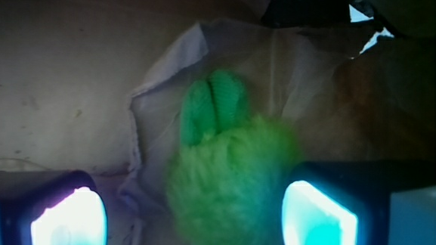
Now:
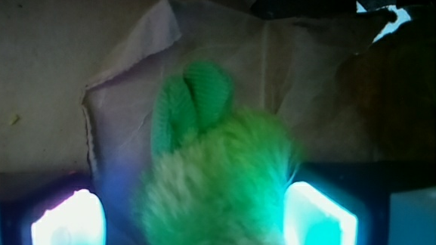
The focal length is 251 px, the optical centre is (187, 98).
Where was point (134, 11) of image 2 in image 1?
[164, 29]
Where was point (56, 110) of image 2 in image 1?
[107, 106]
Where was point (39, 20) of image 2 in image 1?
[94, 40]
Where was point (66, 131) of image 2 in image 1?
[114, 122]
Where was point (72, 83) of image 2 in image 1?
[119, 86]
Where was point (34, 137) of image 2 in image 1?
[92, 126]
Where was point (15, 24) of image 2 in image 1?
[77, 43]
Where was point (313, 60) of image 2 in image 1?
[313, 63]
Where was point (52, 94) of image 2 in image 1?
[104, 94]
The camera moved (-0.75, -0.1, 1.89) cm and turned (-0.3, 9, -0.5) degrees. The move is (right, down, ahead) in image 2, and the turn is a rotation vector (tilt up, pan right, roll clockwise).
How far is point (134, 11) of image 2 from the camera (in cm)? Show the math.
Same point in image 1: (164, 29)
Lens distortion: small
Without the rotation = (164, 29) rotated by (0.3, -9, 0.5) degrees = (124, 25)
Parallax in y = 25 - 11 = 14 px
Pixels from centre = 25 - 98 = -73 px
Depth = (focal length · move down - pixels from centre · move ahead) / parallax = (251 · (-0.1) - (-73) · 1.89) / 14 = (-25.1 - (-137.97)) / 14 = 112.87 / 14 = 8.1 cm
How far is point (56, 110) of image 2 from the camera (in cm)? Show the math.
Same point in image 1: (107, 106)
Lens distortion: small
Without the rotation = (107, 106) rotated by (0.3, -9, 0.5) degrees = (61, 104)
Parallax in y = 104 - 110 = -6 px, too small to triangulate
Estimated depth ≈ 6.7 cm
